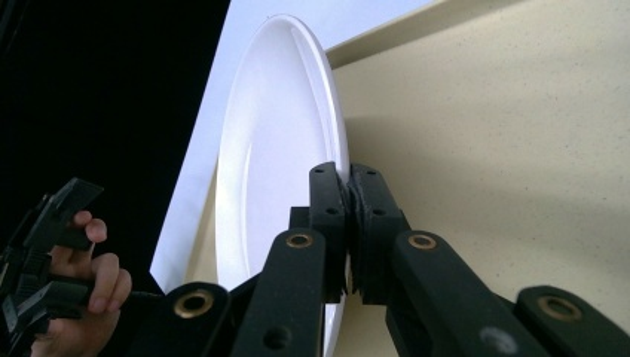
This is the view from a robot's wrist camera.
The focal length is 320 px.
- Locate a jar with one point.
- I don't see a jar.
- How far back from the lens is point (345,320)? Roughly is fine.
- About 0.17 metres from the camera.
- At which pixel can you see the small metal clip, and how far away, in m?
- The camera can't see the small metal clip from here.
